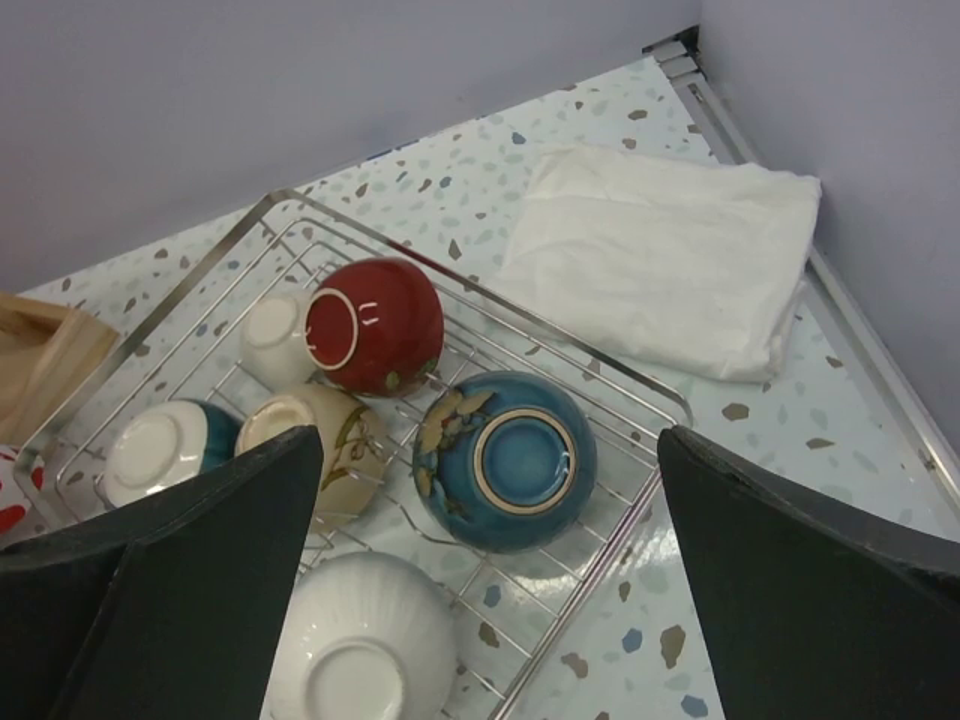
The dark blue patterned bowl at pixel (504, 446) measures 11.1 cm across.
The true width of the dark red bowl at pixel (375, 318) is 10.1 cm.
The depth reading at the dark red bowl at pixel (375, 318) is 41.6 cm.
